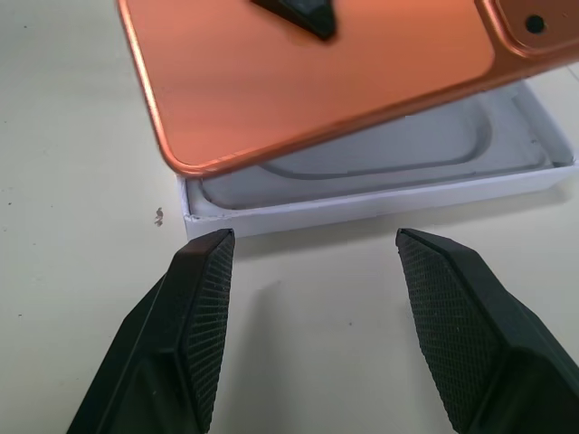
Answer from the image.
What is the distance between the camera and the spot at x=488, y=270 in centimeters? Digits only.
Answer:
7.1
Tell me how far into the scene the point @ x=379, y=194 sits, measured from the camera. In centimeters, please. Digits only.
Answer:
14.0
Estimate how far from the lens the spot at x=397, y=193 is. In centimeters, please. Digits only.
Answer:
14.3
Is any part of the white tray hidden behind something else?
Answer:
Yes, part of the tray is covered by the object above it.
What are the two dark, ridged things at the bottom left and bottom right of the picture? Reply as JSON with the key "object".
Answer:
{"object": "gripper fingers"}
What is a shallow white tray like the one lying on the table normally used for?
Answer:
Holding or packaging items
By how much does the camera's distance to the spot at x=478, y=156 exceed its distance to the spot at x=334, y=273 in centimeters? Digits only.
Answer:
4.5
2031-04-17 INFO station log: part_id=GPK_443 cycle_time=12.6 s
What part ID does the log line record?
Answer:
The log line records the part ID GPK_443.
